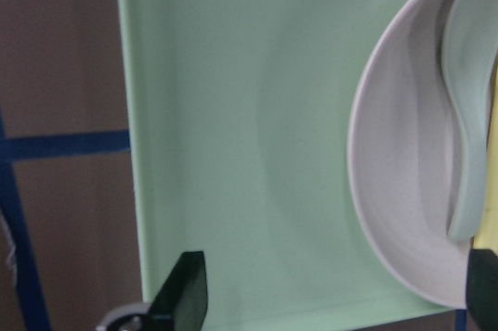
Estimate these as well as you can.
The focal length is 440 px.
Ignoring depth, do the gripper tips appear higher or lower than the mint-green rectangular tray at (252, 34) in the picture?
In the picture, the gripper tips appear lower than the mint-green rectangular tray at (252, 34).
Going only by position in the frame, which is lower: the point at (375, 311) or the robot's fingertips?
In the frame, the point at (375, 311) appears lower than the robot's fingertips.
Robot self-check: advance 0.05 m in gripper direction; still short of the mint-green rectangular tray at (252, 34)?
yes
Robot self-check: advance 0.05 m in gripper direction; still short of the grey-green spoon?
yes
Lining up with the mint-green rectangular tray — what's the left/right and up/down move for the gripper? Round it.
That's 0.04 m left and 0.09 m up.
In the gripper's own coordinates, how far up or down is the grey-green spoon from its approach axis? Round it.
Approximately 0.10 m up.
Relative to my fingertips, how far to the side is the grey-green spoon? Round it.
I'd say 0.08 m right.
